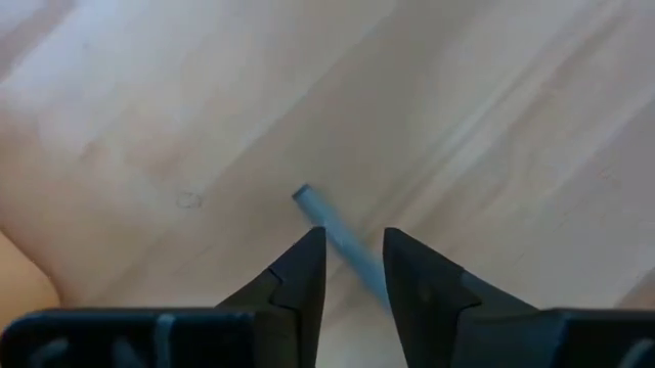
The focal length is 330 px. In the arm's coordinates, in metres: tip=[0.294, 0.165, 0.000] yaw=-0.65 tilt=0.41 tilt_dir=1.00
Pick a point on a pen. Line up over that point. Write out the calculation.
Pen: at (326, 217)
Where the gripper would land: (358, 240)
Error right in the picture ~ -0.012 m
Error up in the picture ~ 0.009 m
Picture right, in the arm's axes = (cos(yaw), sin(yaw)) = (cos(-0.65), sin(-0.65)) = (0.796, -0.605)
Picture up, in the arm's axes = (-sin(yaw), cos(yaw)) = (0.605, 0.796)
Move = error right * picture right + error up * picture up = -0.012 * (0.796, -0.605) + 0.009 * (0.605, 0.796) = (-0.004, 0.014) m
Target = tip + move = (0.294, 0.165) + (-0.004, 0.014) = (0.290, 0.179) m
Length of the move = sqrt((-0.004)**2 + 0.014**2) = 0.015 m
Lined up to begin with (within 0.02 m)? 0.015 < 0.02, so yes
